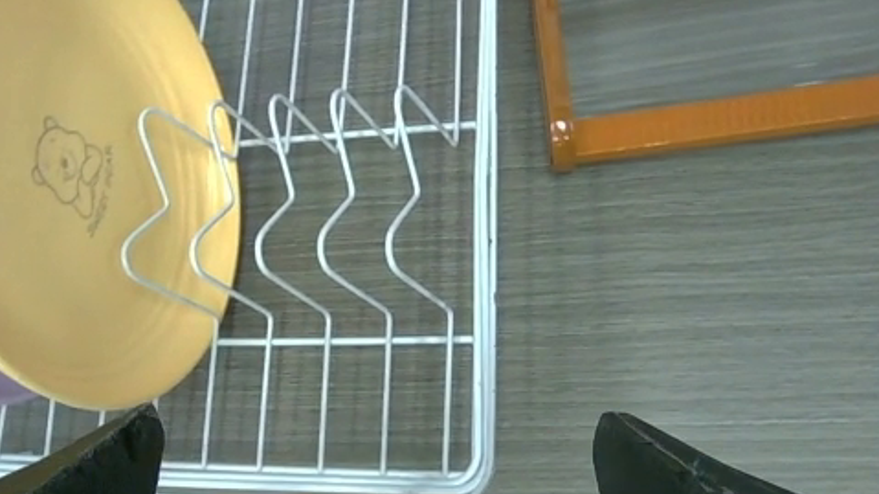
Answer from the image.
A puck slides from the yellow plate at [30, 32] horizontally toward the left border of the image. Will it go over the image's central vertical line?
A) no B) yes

A

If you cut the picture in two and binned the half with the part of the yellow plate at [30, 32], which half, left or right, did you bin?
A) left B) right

A

